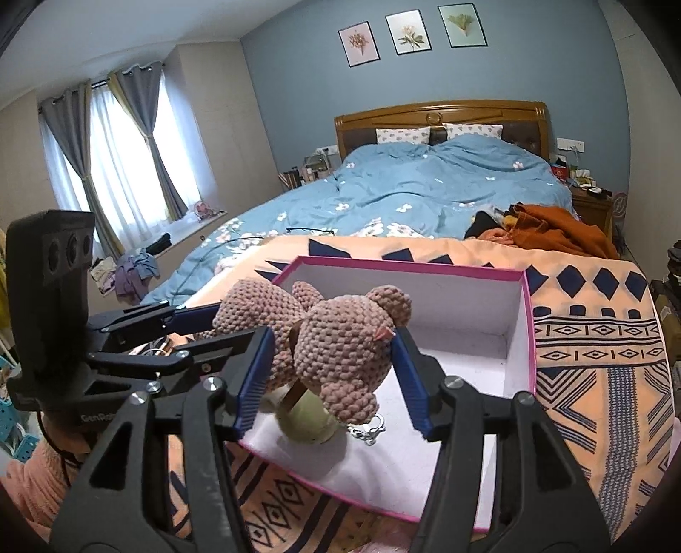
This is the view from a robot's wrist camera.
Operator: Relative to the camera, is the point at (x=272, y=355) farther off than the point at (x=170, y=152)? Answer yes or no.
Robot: No
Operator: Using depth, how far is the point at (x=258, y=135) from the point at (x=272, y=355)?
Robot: 299.4 centimetres
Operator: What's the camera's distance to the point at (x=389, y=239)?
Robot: 54.2 centimetres
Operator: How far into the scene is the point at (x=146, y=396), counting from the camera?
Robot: 6.2 centimetres
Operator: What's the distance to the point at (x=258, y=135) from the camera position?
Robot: 258.4 centimetres
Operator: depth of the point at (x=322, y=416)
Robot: 21.2 centimetres
